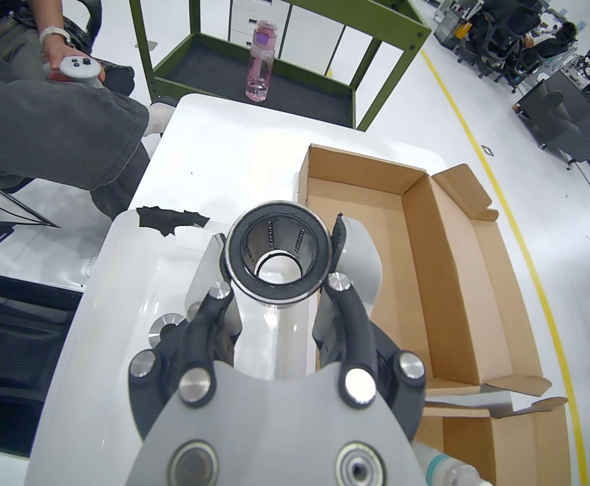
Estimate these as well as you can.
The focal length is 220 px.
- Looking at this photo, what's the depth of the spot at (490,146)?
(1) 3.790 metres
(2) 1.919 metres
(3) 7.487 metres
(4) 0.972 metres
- (2)
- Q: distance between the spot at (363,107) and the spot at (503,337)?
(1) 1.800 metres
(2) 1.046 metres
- (1)
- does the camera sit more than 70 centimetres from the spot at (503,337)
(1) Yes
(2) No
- (2)
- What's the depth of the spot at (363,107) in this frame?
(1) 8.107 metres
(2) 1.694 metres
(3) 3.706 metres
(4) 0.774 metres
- (2)
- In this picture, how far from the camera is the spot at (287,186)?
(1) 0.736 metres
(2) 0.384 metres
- (2)
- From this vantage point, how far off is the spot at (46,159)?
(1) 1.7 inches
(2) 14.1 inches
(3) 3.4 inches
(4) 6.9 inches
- (2)
